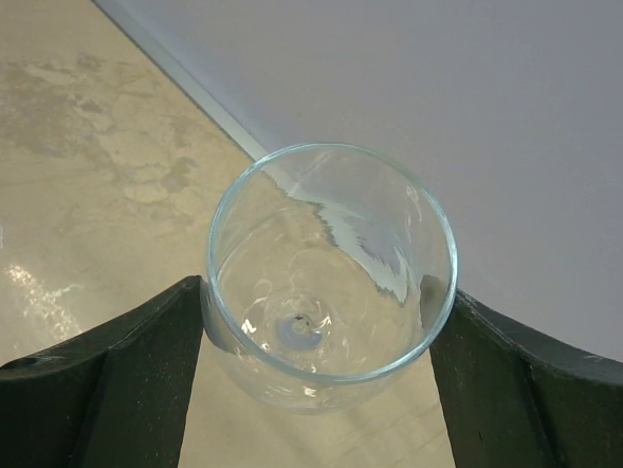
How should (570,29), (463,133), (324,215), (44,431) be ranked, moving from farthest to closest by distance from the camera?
(463,133)
(570,29)
(324,215)
(44,431)

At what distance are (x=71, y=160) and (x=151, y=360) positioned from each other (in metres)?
0.395

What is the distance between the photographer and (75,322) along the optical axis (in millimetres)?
362

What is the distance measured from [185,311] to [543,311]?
34.4cm

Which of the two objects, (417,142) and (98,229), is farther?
(98,229)

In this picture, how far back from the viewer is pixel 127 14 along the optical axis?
1.745 feet

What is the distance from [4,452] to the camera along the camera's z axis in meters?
0.061

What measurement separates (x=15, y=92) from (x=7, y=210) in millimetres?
140

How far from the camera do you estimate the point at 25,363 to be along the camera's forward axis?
79mm

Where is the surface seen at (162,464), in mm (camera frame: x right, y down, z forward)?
(-39, 61, 109)

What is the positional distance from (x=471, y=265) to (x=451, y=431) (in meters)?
0.297

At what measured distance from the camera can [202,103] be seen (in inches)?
19.72

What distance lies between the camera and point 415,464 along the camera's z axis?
0.385 metres

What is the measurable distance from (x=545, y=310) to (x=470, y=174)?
143 mm

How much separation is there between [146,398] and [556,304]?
352 millimetres

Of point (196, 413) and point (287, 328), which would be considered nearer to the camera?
point (287, 328)

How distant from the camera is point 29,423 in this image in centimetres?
6.3

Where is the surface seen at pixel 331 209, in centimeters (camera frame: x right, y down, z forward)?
(0.8, -1.0, 16.8)

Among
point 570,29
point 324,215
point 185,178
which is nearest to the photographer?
point 324,215

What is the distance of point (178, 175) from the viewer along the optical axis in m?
0.450

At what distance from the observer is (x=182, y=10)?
1.541 ft

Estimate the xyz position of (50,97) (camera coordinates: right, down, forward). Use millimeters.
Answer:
(-281, -146, 448)

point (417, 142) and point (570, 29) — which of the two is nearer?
point (570, 29)
